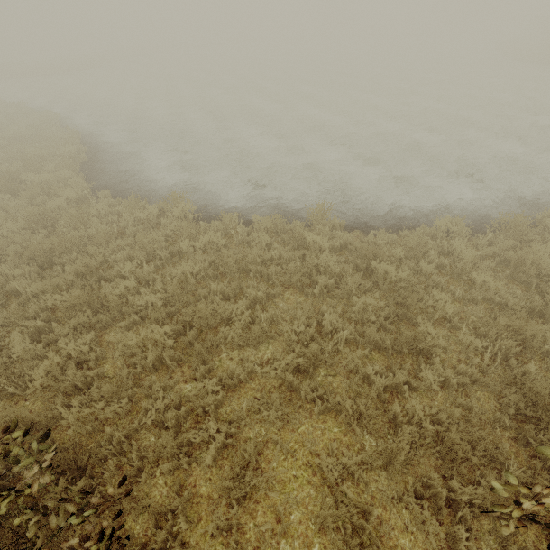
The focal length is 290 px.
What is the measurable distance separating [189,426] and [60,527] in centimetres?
180

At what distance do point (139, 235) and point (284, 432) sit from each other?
5.00 m

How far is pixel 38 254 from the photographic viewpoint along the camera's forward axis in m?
6.68

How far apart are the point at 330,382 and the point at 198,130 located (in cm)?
1531

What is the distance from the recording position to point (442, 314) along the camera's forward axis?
4.78 meters

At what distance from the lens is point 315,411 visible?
153 inches

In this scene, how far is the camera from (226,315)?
203 inches

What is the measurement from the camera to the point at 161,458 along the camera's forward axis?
3751 mm

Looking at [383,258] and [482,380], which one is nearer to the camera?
[482,380]

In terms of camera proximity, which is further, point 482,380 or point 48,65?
point 48,65

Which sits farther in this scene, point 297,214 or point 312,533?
point 297,214

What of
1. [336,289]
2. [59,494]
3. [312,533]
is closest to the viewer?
[312,533]

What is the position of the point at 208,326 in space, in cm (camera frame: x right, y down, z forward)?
(-119, 93, 519)

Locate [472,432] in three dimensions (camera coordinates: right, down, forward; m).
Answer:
(2.55, 2.02, 3.71)

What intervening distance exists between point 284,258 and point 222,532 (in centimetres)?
446

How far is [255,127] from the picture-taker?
15461 millimetres

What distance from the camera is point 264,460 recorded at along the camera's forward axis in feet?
12.1

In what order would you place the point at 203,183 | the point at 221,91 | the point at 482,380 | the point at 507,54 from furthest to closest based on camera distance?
the point at 507,54, the point at 221,91, the point at 203,183, the point at 482,380
